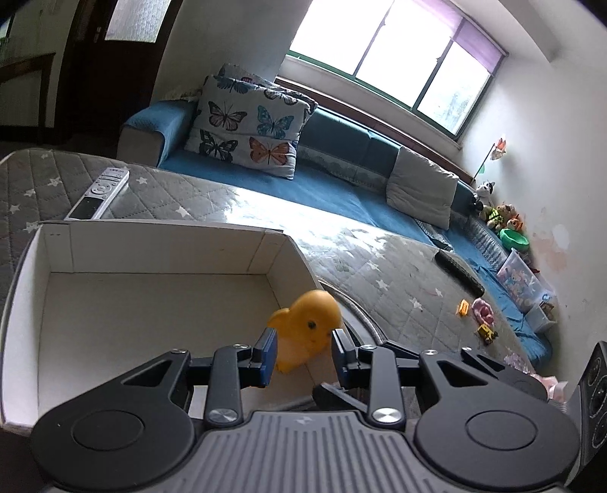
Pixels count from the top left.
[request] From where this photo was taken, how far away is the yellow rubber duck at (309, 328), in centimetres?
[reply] Maybe 22.6 cm.
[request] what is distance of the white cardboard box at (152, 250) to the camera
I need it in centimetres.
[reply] Depth: 26.2 cm.
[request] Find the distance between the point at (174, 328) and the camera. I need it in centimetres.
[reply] About 24.9 cm from the camera.
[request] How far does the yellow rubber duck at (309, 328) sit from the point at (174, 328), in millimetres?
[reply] Looks like 134 mm.
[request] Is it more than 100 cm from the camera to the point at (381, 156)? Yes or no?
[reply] yes
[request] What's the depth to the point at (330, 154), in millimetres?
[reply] Depth: 1765 mm.
